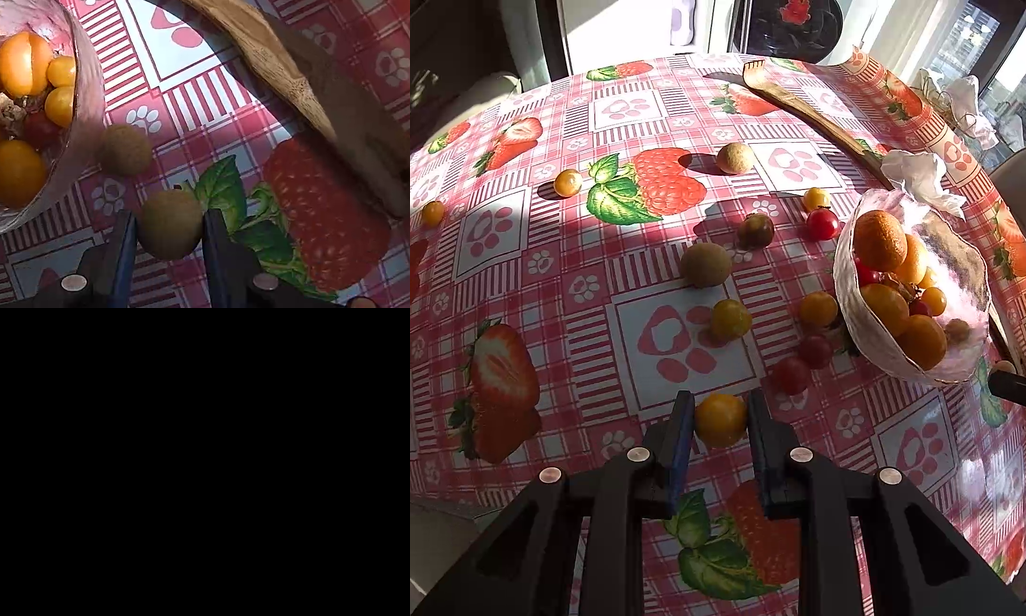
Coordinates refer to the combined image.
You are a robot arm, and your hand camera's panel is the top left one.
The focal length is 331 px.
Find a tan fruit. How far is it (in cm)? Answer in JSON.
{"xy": [124, 150], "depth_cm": 15.9}
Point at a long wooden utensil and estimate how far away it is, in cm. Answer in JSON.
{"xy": [229, 13], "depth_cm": 15.5}
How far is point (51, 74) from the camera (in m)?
0.166
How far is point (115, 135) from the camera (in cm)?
16.1
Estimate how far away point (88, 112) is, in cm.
13.5
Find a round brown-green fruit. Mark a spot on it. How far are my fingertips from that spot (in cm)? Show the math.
Where the fingertips would meet: pixel (170, 228), depth: about 12.9 cm
Round brown-green fruit: pixel (170, 230), depth: about 11.4 cm
Ahead = object depth - fingertip depth = 11.4 - 12.9 = -1.5 cm
Right of the fingertips: about 0.0 cm
Down from the fingertips: about -0.4 cm
Total distance = sqrt(ahead^2 + right^2 + down^2) = sqrt((-1.5)^2 + 0.0^2 + (-0.4)^2) = 1.6 cm
